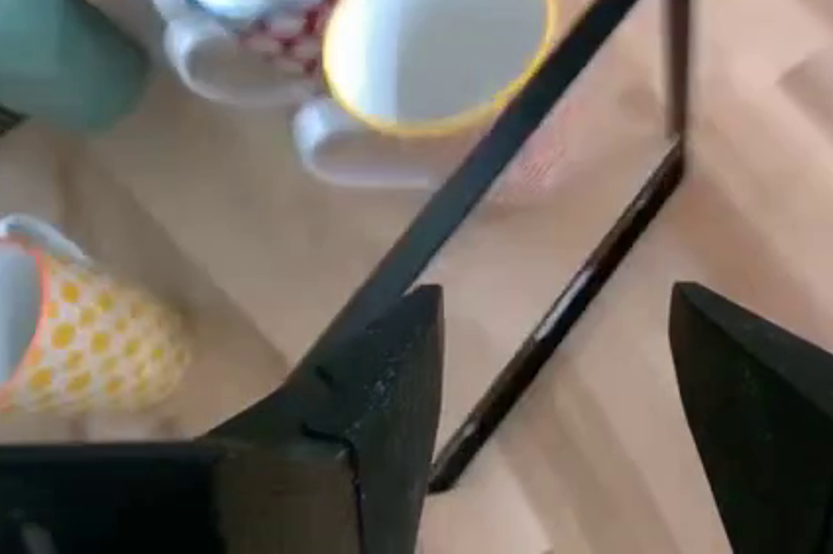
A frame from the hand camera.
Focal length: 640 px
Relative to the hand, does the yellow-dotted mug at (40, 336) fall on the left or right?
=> Left.
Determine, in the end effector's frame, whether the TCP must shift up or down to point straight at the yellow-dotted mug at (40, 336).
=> Move the gripper down.
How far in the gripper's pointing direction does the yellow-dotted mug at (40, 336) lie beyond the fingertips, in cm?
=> 14.9 centimetres more.
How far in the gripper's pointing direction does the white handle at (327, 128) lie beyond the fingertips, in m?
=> That'd be 0.132 metres.
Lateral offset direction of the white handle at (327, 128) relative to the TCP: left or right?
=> Left!
